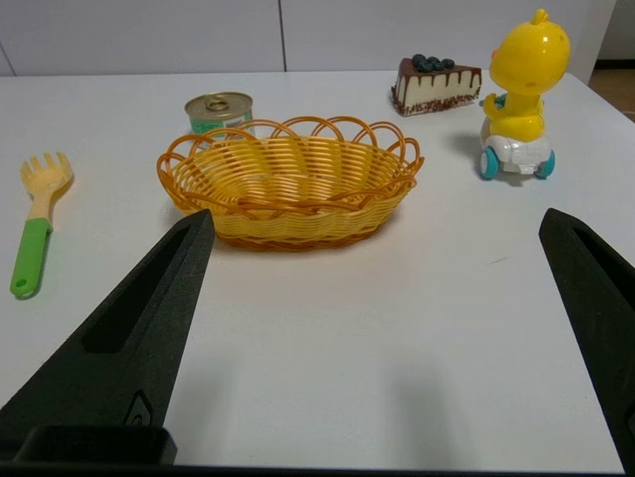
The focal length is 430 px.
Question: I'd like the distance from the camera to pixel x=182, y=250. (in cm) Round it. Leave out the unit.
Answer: 10

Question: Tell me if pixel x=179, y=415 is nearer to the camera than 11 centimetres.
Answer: No

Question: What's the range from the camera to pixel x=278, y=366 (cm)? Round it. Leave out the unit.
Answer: 23

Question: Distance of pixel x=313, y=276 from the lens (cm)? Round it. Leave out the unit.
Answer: 28

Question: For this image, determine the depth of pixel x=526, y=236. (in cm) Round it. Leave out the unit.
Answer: 30

